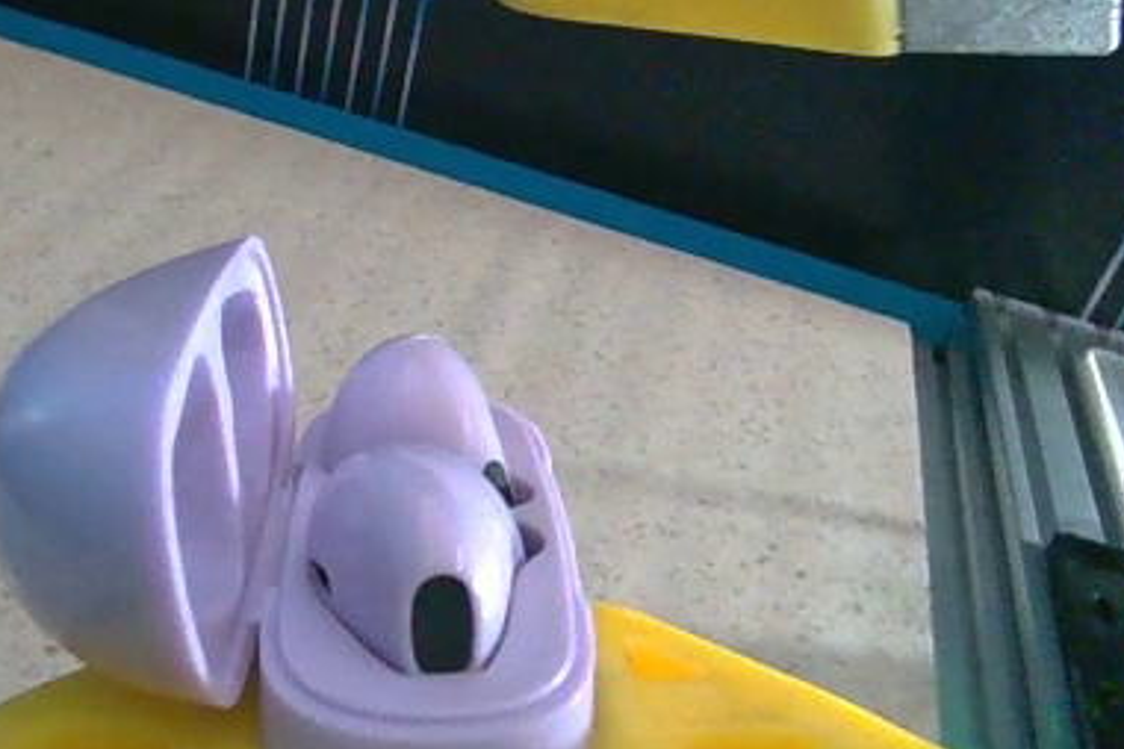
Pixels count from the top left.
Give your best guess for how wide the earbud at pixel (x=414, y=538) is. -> 0.5 in
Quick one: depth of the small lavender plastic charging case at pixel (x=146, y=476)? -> 2.4 in
